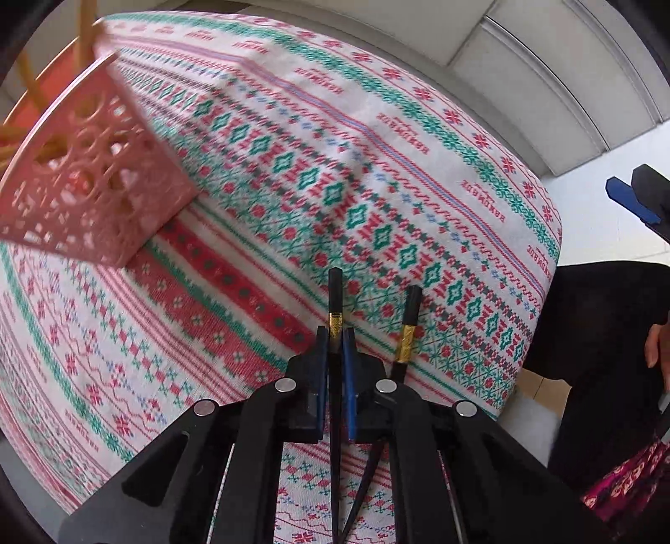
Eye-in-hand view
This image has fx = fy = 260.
**depth from camera for point (431,238)**
About 13.4 cm.

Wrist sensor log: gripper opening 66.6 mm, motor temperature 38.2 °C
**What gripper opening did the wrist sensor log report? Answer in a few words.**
66.6 mm

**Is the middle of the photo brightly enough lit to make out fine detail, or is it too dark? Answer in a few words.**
Bright enough for detail

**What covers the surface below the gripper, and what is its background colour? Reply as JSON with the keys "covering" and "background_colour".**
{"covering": "patterned cloth", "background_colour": "white"}

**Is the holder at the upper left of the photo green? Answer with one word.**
No

